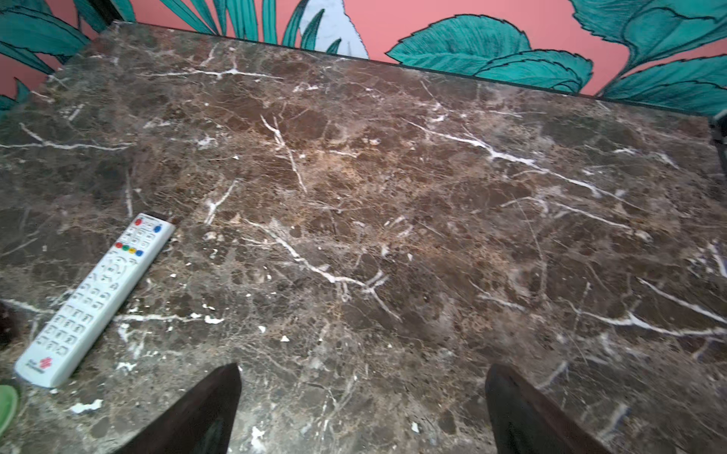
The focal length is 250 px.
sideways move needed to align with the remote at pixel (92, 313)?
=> Probably 28.8 centimeters left.
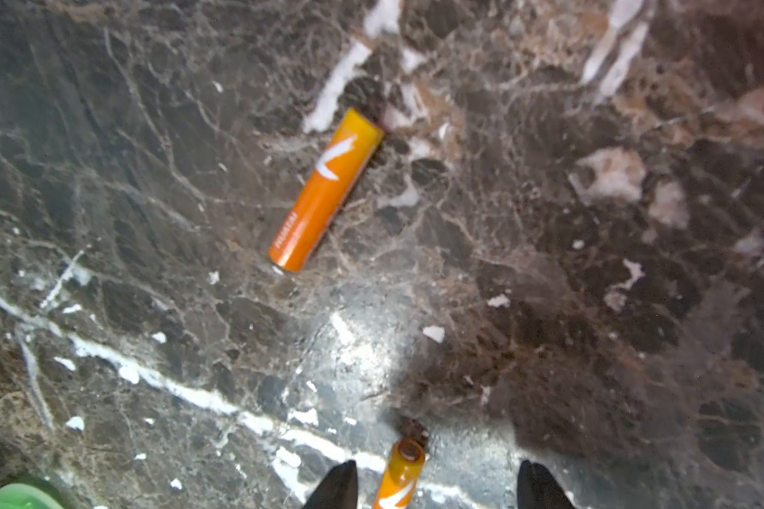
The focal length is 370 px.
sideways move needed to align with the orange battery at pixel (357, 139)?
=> Probably 1.8 centimeters left.
